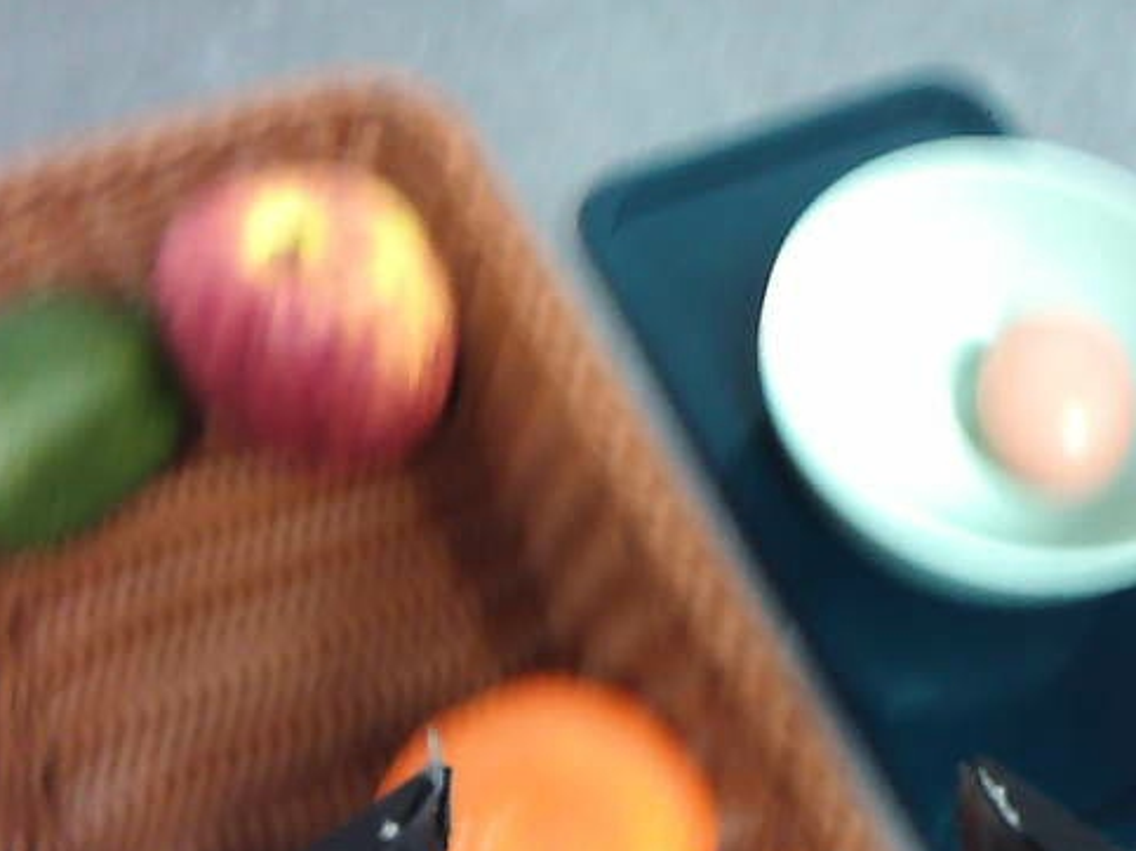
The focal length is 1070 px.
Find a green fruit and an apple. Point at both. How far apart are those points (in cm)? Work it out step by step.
Green fruit: at (43, 417), depth ~ 25.6 cm
Apple: at (309, 306), depth ~ 25.3 cm
Offset across the image ~ 7.0 cm
Depth offset = 25.6 - 25.3 = 0.3 cm
Distance = sqrt(offset across the image**2 + depth offset**2) = sqrt(7.0**2 + 0.3**2) = 7.0 cm
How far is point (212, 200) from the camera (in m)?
0.27
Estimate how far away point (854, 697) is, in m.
0.30
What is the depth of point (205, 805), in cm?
26.8
